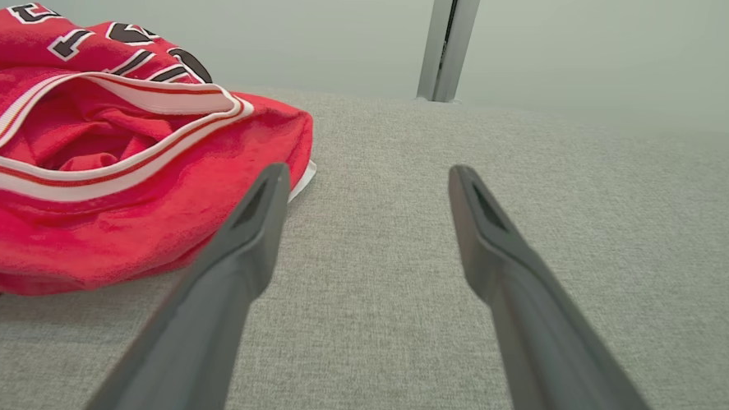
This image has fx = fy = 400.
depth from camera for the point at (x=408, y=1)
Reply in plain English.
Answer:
0.643 m, roughly.
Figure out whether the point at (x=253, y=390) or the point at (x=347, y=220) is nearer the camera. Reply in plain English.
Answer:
The point at (x=253, y=390) is in front.
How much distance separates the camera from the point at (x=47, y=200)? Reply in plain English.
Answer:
Around 0.180 m.
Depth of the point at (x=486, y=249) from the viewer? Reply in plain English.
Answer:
The camera is 0.081 m from the point at (x=486, y=249).
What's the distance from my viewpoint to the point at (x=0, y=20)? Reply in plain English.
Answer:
It's about 0.199 m away.
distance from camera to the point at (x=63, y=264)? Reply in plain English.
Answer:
Somewhere near 0.168 m.
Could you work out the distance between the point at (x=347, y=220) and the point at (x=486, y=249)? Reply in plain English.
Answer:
Approximately 0.192 m.
